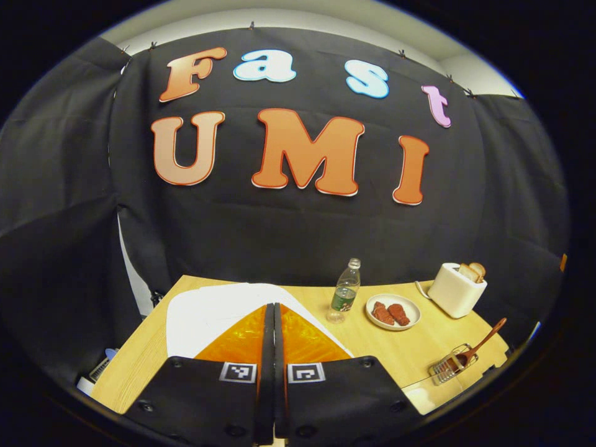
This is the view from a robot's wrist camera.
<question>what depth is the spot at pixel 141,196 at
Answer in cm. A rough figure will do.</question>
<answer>~64 centimeters</answer>
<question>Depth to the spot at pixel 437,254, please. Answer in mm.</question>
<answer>~781 millimeters</answer>
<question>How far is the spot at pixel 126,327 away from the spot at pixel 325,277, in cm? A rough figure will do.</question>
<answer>~102 centimeters</answer>
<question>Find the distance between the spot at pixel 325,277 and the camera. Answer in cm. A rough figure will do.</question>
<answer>~76 centimeters</answer>
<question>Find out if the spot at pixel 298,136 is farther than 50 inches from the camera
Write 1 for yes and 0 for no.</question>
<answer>0</answer>
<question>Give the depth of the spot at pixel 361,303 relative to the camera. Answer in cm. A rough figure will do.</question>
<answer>~60 centimeters</answer>
